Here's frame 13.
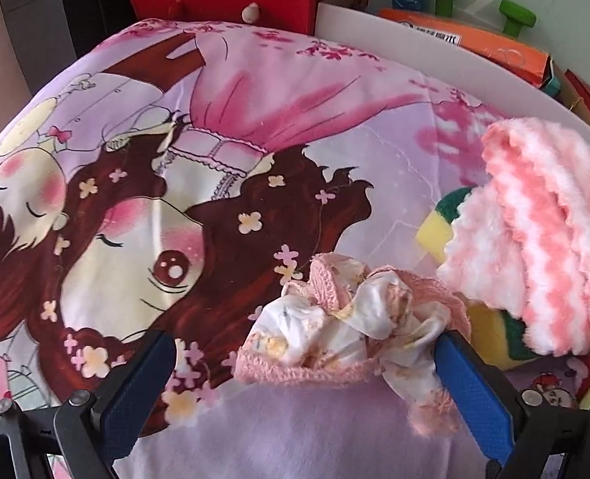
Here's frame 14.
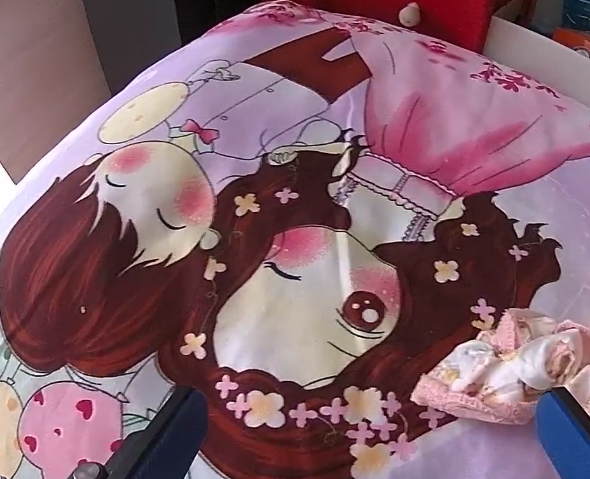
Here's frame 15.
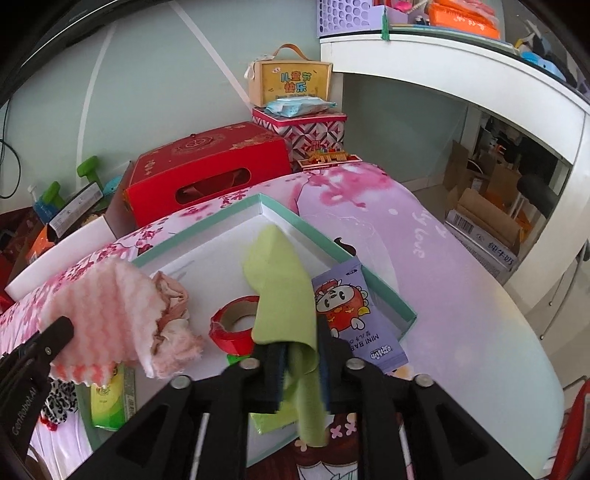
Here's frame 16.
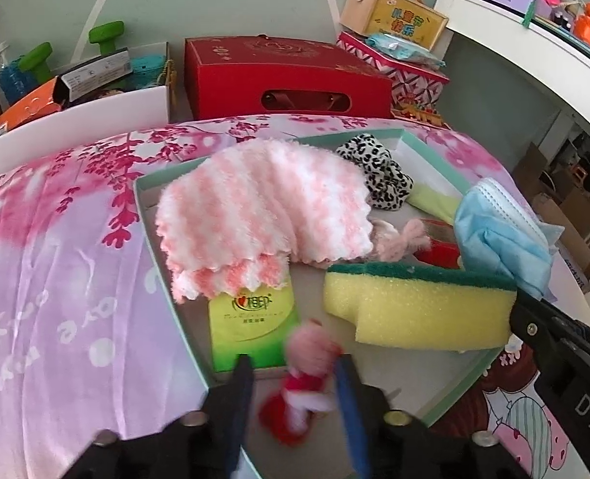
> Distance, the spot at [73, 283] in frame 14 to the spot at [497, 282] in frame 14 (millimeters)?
213 millimeters
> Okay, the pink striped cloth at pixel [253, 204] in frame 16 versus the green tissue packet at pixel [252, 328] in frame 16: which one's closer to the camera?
The green tissue packet
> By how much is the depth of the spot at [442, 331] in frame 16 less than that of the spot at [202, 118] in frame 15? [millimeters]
393 millimeters
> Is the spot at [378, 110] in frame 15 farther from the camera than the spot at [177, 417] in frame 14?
Yes
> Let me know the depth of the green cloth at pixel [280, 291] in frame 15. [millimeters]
117 millimeters
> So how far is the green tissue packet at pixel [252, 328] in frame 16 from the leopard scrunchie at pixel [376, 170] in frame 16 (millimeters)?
162 millimeters
